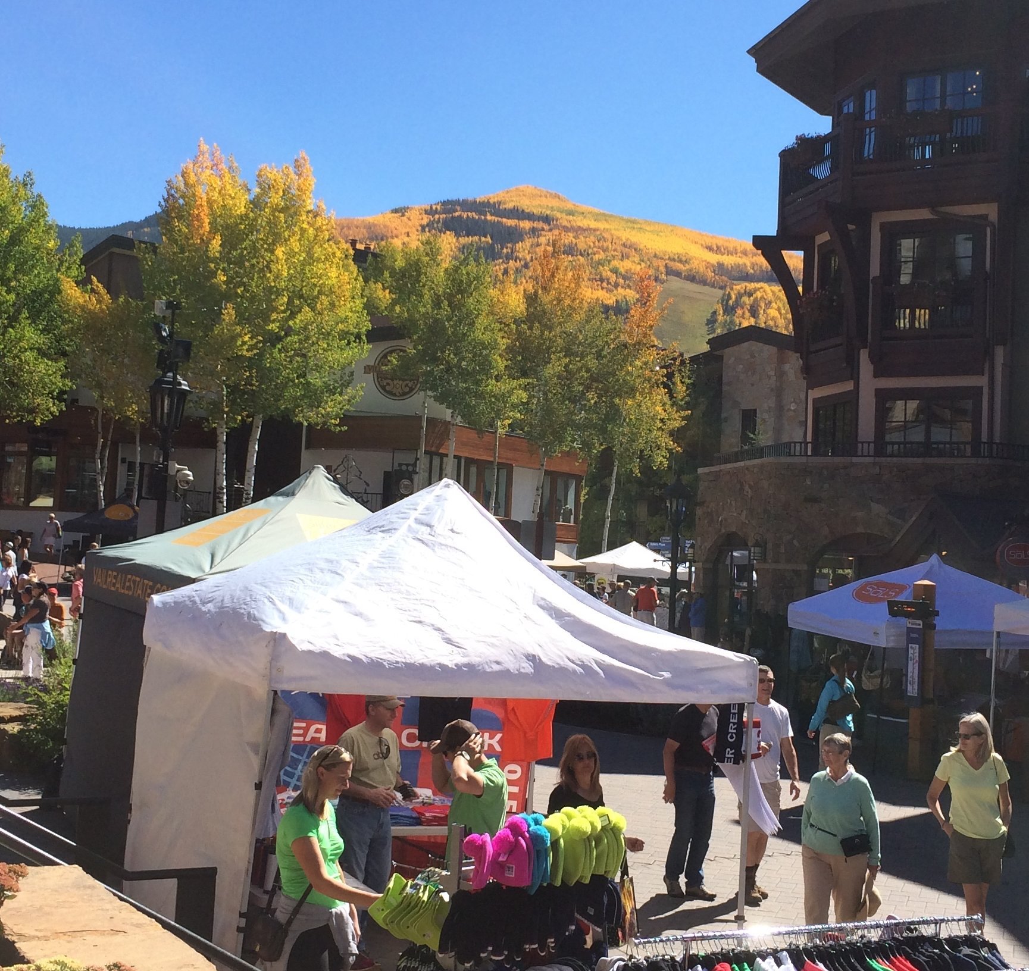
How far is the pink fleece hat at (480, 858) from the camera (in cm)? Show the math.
Endpoints: (472, 833), (480, 889)
Real span ~ 25.4 cm
Apparent span = sqrt((480 - 472)**2 + (889 - 833)**2) = 57 px
Focal length ~ 1150 px
Depth = focal length * real span / apparent span = 1150 * 25.4 / 57 = 512.5 cm
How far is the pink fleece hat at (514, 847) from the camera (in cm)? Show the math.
Endpoints: (513, 815), (510, 886)
Real span ~ 31.9 cm
Apparent span = sqrt((513 - 510)**2 + (886 - 815)**2) = 71 px
Depth = focal length * real span / apparent span = 1150 * 31.9 / 71 = 516.7 cm
